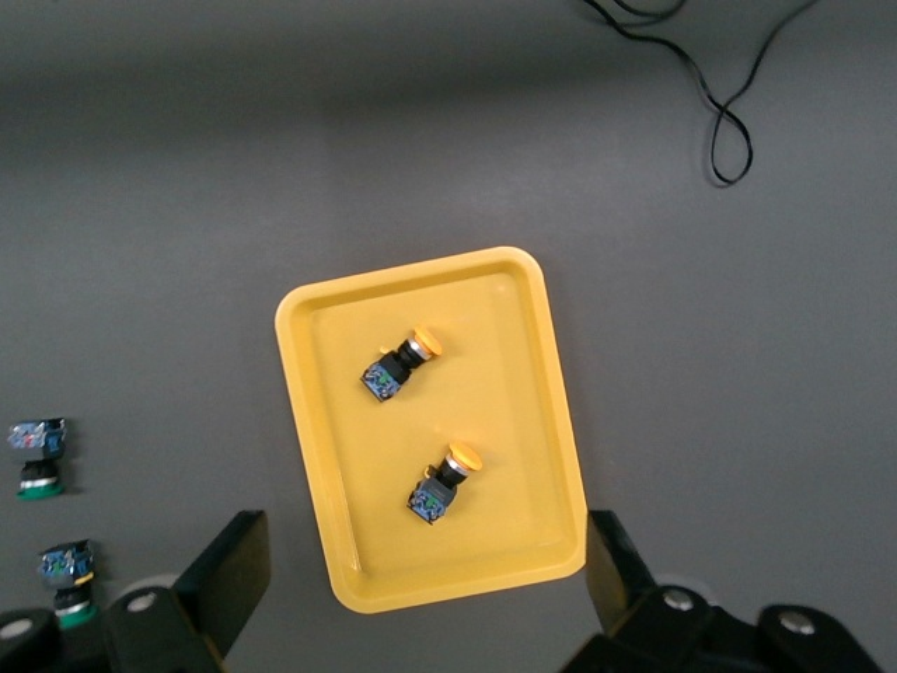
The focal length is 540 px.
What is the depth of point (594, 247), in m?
0.554
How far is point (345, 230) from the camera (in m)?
0.556
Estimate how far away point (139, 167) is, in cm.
55.7
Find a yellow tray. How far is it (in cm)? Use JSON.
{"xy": [512, 529], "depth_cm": 56.6}
